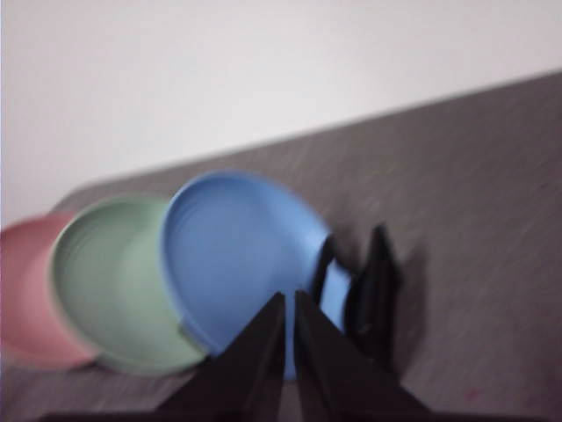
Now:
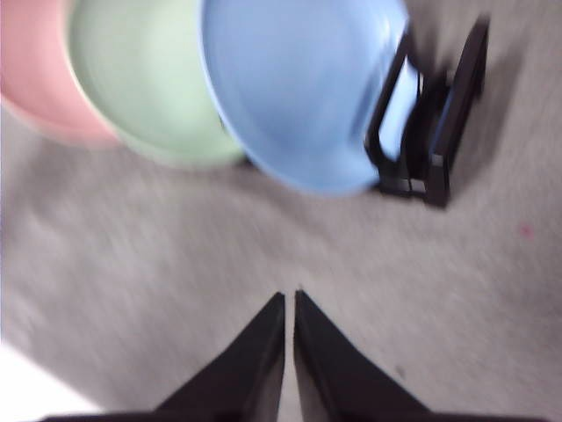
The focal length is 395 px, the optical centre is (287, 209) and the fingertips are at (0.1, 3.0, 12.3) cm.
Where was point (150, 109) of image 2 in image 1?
[125, 325]
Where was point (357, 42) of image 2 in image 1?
[294, 252]
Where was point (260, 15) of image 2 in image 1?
[216, 236]
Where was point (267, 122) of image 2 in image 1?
[223, 317]
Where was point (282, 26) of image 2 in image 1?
[233, 243]
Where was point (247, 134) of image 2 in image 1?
[205, 327]
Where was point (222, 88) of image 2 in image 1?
[184, 293]
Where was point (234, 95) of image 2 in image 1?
[193, 299]
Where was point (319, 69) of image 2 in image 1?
[264, 273]
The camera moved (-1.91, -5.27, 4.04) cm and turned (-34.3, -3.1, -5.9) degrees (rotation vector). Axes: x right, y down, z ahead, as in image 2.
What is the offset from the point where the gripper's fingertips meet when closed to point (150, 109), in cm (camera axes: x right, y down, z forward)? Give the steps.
In image 1: (125, 325)
Lens distortion: small
With the camera's turn undone = (125, 325) rotated by (34.3, 3.1, 5.9) degrees = (148, 65)
Disparity in y = 65 - 109 = -44 px
Pixels from centre = 65 - 209 = -144 px
Depth = (focal length * move down - pixels from centre * move ahead) / disparity = (395 * (-5.27) - (-144) * 4.04) / (-44) = (-2081.65 - (-581.76)) / (-44) = -1499.89 / (-44) = 34.1 cm
Right of the camera = (x - centre x) * depth / focal length = (150 - 287) * 34.1 / 395 = -11.8 cm
Down from the camera = (y - centre y) * depth / focal length = (109 - 209) * 34.1 / 395 = -8.6 cm
From the fingertips = (right, down, depth) - fingertips = (-11.8, -8.6, 34.1) - (0.1, 3.0, 12.3) = (-11.9, -11.6, 21.8) cm
Between the fingers? no
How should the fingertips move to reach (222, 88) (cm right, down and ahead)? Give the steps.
In image 1: (184, 293)
Lens distortion: small
With the camera's turn undone = (184, 293) rotated by (34.3, 3.1, 5.9) degrees = (206, 37)
Disparity in y = 37 - 88 = -51 px
Pixels from centre = 37 - 209 = -172 px
Depth = (focal length * move down - pixels from centre * move ahead) / disparity = (395 * (-5.27) - (-172) * 4.04) / (-51) = (-2081.65 - (-694.88)) / (-51) = -1386.77 / (-51) = 27.2 cm
Right of the camera = (x - centre x) * depth / focal length = (222 - 287) * 27.2 / 395 = -4.5 cm
Down from the camera = (y - centre y) * depth / focal length = (88 - 209) * 27.2 / 395 = -8.3 cm
From the fingertips = (right, down, depth) - fingertips = (-4.5, -8.3, 27.2) - (0.1, 3.0, 12.3) = (-4.6, -11.3, 14.9) cm
Between the fingers? no
